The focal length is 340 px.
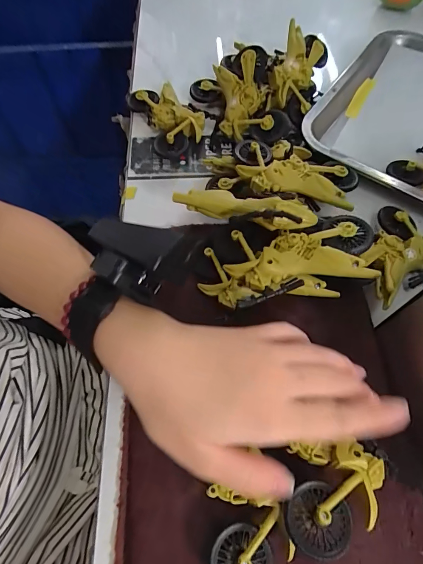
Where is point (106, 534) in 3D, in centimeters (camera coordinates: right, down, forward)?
(-6.7, 16.0, 21.5)

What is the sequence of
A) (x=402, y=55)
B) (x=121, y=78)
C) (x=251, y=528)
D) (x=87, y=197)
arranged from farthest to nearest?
(x=87, y=197)
(x=121, y=78)
(x=402, y=55)
(x=251, y=528)

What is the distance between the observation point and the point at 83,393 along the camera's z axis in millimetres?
402

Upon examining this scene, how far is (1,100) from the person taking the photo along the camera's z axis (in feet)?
2.154

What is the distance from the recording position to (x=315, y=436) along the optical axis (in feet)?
0.604

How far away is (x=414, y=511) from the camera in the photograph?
0.212 m

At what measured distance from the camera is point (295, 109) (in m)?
0.373

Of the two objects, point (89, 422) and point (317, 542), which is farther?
point (89, 422)

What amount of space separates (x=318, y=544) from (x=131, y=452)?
0.125 meters

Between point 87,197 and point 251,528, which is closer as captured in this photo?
point 251,528

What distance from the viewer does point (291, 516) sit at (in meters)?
0.191

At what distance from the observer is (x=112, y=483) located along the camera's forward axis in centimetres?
22.8

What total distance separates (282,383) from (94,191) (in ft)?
2.296

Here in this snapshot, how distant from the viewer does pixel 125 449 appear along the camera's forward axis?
9.18 inches

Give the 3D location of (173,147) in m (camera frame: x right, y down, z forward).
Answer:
(-0.039, -0.140, 0.351)

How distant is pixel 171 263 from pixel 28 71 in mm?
585

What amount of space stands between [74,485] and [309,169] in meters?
0.404

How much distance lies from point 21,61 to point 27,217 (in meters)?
0.506

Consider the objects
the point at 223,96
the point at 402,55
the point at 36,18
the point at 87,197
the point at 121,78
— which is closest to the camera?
the point at 223,96

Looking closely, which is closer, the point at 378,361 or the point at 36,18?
the point at 378,361

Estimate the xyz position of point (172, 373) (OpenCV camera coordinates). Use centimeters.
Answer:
(-2.1, 4.9, 18.0)

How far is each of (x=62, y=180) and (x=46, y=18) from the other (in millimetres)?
510

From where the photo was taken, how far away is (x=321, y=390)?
0.196 meters
